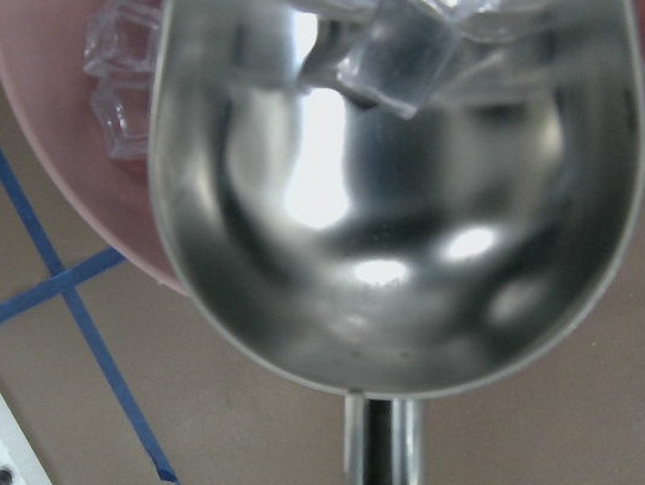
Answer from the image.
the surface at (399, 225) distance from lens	12.1 cm
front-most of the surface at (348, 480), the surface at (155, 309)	the surface at (348, 480)
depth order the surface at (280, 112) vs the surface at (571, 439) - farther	the surface at (571, 439)
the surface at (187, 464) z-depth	30.3 cm
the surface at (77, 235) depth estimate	28.9 cm
